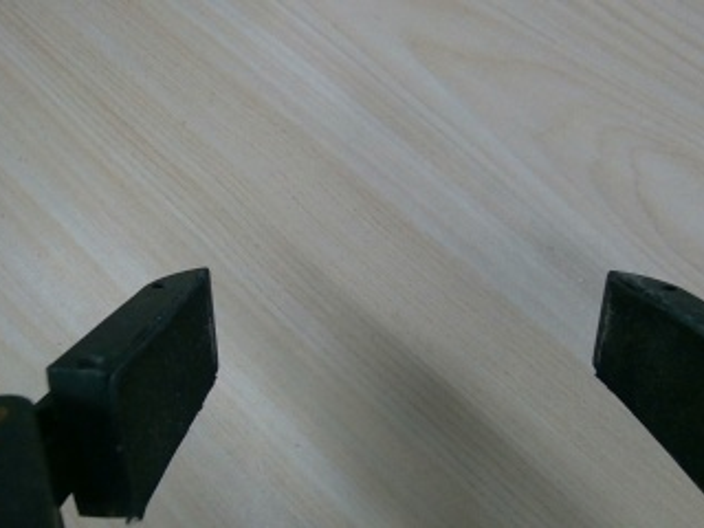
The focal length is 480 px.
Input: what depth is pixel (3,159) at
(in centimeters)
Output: About 17.2 centimeters.
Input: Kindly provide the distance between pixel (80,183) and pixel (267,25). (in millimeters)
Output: About 89 millimeters.
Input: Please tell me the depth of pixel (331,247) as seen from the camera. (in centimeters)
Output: About 15.8 centimeters.
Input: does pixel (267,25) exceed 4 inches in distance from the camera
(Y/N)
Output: Y.
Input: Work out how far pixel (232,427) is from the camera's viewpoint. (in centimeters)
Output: About 14.6 centimeters.
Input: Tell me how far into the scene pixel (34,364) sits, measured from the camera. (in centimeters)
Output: About 15.4 centimeters.
